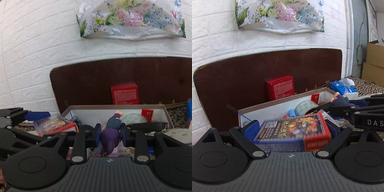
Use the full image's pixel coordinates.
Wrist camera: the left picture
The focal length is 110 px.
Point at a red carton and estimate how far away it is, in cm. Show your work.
Pixel: (124, 94)
Opposite edges: (111, 95), (138, 93)
Span in the image = √((138 − 111)² + (95 − 93)²) = 27 px
Actual span ≈ 10.3 cm
Depth = focal length × actual span / span in the image = 110 × 10.3 / 27 = 42.0 cm
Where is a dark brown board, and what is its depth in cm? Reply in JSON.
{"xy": [168, 82], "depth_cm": 44.6}
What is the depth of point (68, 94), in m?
0.454
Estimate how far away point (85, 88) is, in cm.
44.7
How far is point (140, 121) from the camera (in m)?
0.299
